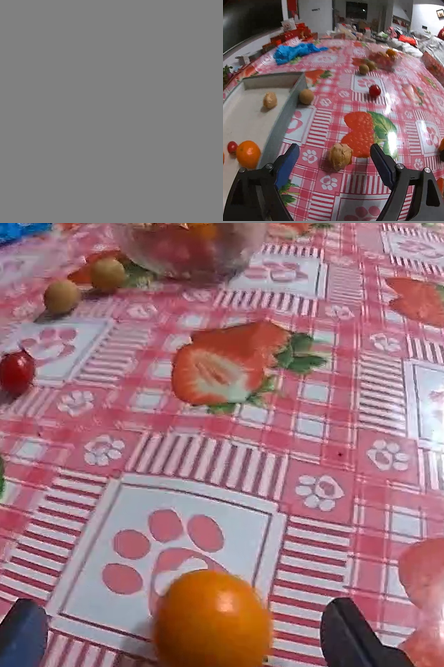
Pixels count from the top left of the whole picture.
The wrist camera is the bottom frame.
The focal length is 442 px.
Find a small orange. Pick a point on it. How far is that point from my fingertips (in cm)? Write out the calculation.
Where the fingertips would meet: at (185, 613), depth ≈ 12.9 cm
Small orange: at (212, 627), depth ≈ 11.2 cm
Forward = object depth − fingertip depth = 11.2 − 12.9 = -1.7 cm
Right of the fingertips ≈ 0.7 cm
Down from the fingertips ≈ -0.1 cm
Straight-line distance = √(forward² + right² + down²) = √((-1.7)² + 0.7² + (-0.1)²) = 1.8 cm
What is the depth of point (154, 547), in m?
0.166
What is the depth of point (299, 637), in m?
0.139
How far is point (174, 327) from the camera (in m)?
0.260
